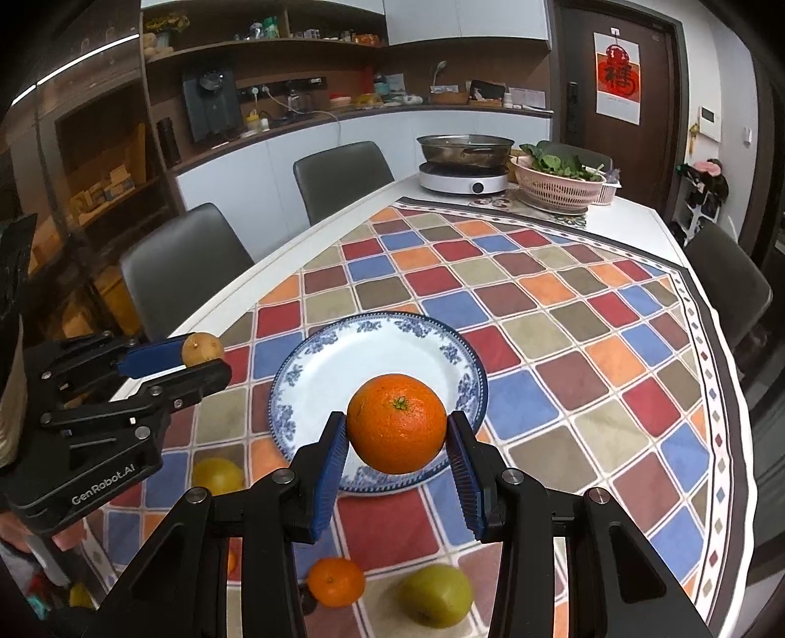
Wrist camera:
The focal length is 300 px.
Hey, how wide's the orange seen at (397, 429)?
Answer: The orange seen at (397, 429): about 3.8 centimetres.
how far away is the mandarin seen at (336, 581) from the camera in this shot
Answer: Close to 14.8 centimetres.
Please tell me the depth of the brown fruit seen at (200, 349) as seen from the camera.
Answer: Around 14.1 centimetres.
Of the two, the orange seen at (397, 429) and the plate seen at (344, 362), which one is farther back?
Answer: The plate is farther.
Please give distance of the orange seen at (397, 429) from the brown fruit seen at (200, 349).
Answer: ~11.6 centimetres
